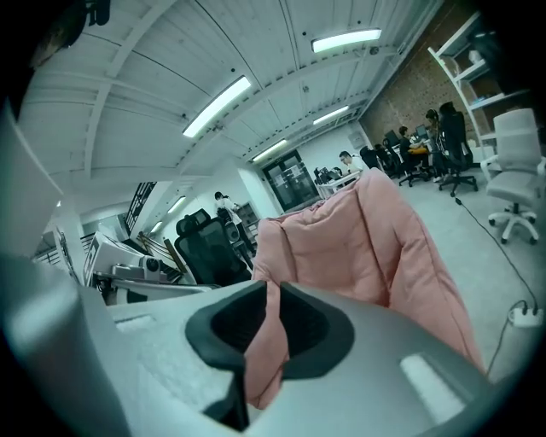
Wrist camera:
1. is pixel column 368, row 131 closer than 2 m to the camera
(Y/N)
N
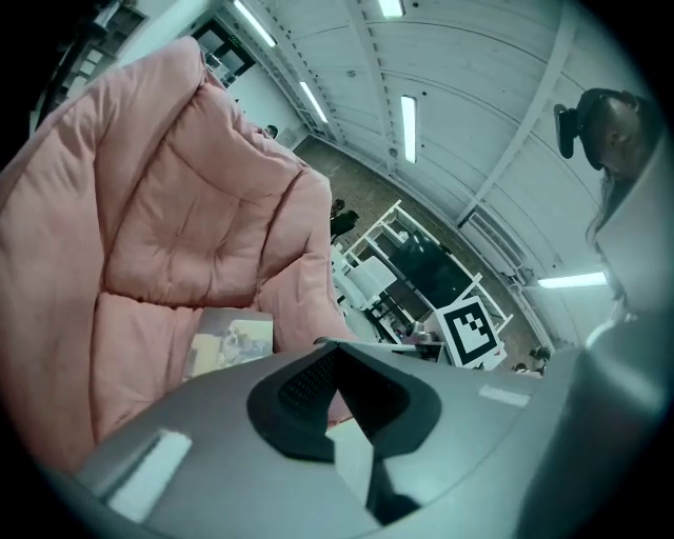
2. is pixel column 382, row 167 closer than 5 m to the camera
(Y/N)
Y
